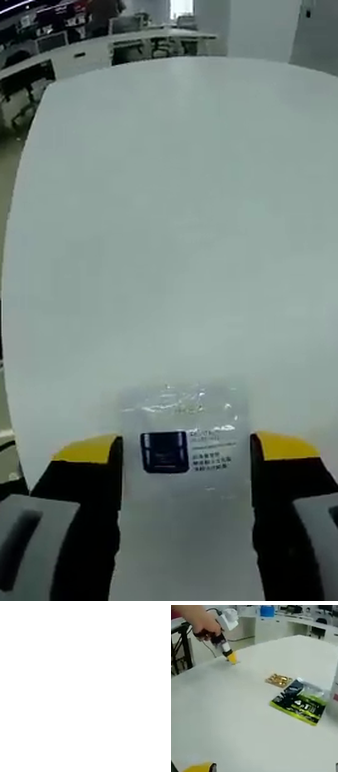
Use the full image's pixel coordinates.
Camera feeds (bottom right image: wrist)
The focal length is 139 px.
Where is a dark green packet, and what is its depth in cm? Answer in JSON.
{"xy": [304, 703], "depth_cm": 33.8}
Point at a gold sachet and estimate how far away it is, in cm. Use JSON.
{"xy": [279, 680], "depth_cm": 42.0}
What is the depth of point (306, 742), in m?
0.25
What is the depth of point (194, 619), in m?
0.30
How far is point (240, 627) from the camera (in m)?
3.32
